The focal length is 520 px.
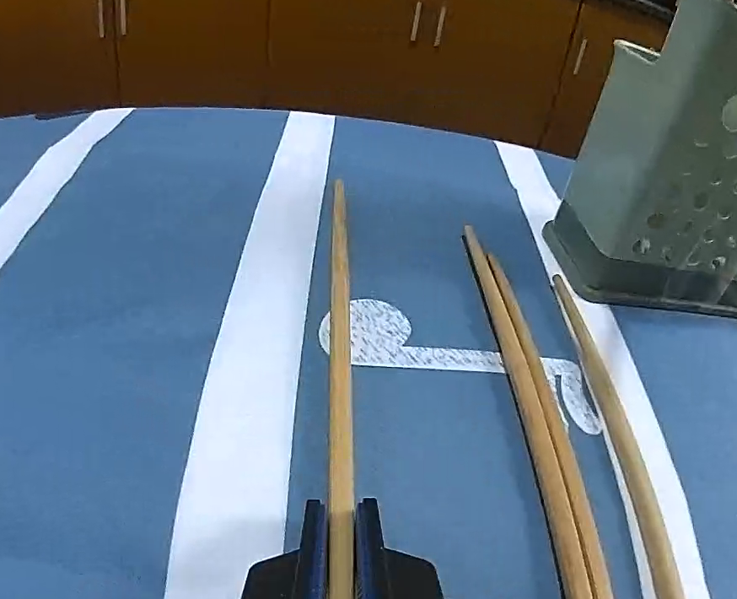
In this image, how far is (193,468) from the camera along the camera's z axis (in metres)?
0.128

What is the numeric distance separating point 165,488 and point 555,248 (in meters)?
0.198

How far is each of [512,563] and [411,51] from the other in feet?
4.184

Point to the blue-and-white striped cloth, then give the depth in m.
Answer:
(7,387), 0.135 m

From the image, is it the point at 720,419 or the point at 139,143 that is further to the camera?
the point at 139,143

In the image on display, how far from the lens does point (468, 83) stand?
49.40 inches

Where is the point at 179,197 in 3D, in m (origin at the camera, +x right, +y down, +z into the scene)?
(-0.085, -0.049, 0.225)

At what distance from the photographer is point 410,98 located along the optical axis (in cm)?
128.0

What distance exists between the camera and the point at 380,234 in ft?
0.736

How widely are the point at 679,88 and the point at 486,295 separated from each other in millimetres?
112

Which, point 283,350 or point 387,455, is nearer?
point 387,455

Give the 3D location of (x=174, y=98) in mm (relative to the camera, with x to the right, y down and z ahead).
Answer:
(-482, -534, 1209)

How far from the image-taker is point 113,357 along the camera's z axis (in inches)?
5.97

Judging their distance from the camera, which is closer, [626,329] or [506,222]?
[626,329]

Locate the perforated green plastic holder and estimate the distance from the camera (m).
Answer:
(698, 176), 0.175 m

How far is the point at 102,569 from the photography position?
10.1 cm

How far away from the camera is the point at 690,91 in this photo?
5.84 inches

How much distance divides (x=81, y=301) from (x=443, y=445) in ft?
0.441

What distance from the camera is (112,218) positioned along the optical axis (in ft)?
0.681
